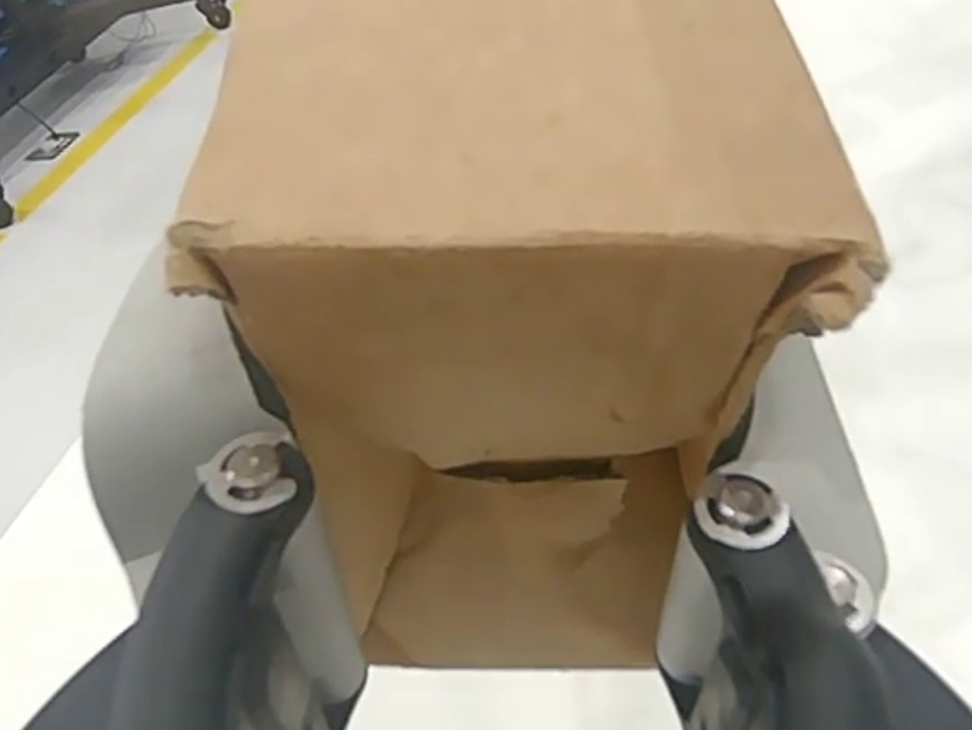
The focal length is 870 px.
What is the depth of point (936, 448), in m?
0.342
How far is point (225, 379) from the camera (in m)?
0.098
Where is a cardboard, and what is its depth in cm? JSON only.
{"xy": [518, 187], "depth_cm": 8.3}
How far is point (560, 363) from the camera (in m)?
0.093
